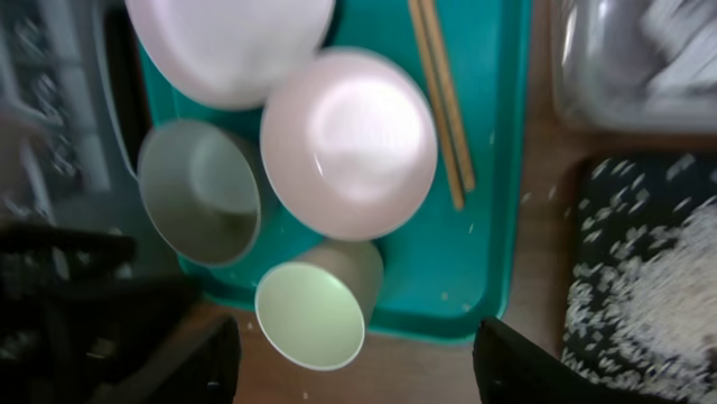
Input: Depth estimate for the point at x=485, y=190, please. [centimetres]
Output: About 25.6 centimetres
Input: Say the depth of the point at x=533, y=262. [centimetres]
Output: About 25.8 centimetres
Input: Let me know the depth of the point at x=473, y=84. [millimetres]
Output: About 241 millimetres
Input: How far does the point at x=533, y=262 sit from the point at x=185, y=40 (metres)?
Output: About 0.326 metres
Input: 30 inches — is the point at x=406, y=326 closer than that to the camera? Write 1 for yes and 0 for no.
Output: 1
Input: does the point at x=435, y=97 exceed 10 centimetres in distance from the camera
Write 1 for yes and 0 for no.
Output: 1
